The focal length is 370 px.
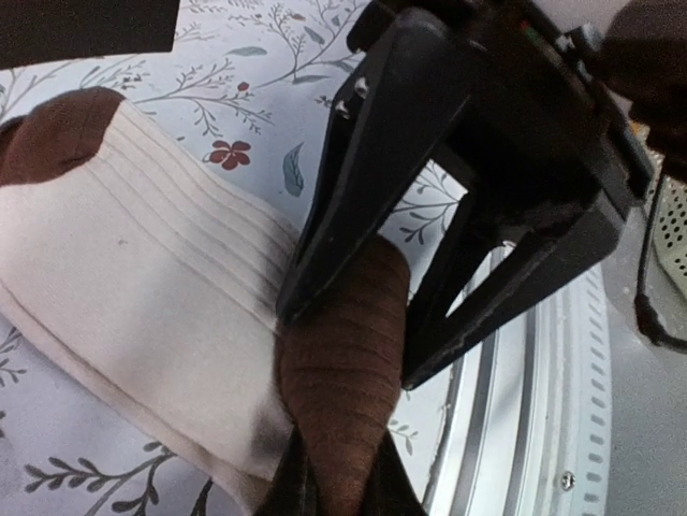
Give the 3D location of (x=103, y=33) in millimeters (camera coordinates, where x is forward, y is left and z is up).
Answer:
(129, 114, 105)

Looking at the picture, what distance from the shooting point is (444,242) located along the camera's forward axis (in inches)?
4.87

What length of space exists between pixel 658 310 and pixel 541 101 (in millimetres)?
340

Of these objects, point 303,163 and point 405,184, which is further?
point 303,163

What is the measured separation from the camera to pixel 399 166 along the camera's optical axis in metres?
0.076

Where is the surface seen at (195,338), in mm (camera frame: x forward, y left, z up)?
(104, 44, -26)

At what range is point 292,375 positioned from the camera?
3.52 inches

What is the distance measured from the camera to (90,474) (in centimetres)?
7.2

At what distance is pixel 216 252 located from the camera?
11.9cm

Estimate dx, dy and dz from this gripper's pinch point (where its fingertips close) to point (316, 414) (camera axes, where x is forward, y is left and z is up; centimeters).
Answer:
(-1.6, 0.6, 1.5)

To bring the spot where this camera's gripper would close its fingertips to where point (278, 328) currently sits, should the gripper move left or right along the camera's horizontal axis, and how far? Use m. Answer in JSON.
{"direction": "left", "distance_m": 0.020}

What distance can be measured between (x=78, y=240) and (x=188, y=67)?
4.28 inches

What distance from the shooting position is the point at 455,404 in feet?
0.430

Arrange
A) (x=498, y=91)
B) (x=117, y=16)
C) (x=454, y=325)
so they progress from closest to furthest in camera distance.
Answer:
1. (x=498, y=91)
2. (x=454, y=325)
3. (x=117, y=16)

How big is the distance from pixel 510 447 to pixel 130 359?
0.489 feet

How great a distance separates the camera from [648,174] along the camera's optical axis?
0.086 meters

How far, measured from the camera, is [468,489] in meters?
0.115

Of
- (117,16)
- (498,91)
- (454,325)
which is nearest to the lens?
(498,91)

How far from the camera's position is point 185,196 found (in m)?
0.123

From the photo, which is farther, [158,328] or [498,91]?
[158,328]

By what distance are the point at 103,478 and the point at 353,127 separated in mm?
131

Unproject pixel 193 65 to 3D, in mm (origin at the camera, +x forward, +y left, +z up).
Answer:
(161, 75, 96)

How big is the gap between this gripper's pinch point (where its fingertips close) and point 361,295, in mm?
41

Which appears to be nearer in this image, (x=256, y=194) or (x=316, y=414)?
(x=316, y=414)

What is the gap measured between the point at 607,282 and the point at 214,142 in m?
0.279

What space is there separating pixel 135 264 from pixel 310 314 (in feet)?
0.197

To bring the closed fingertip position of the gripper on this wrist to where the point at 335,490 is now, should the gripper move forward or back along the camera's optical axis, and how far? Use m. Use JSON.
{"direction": "back", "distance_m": 0.032}
